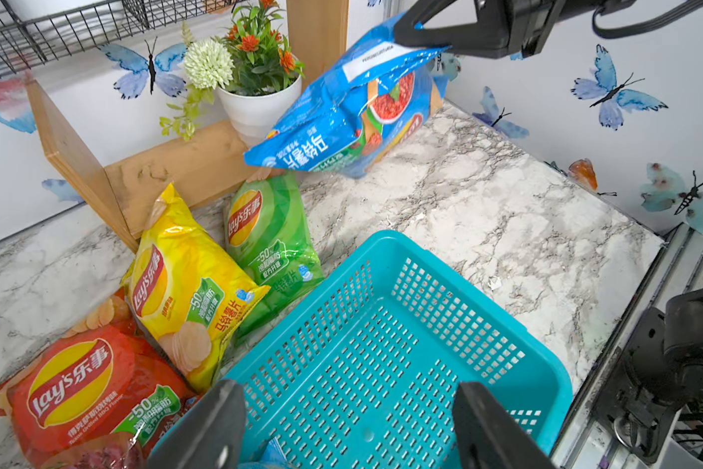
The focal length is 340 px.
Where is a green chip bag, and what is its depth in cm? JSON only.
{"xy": [268, 244], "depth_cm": 41.3}
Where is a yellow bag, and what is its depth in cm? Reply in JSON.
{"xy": [192, 294], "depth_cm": 37.2}
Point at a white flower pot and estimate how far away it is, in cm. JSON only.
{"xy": [255, 114], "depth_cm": 46.8}
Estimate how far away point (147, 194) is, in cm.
49.4
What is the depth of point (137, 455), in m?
0.332
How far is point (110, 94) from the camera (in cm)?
53.6
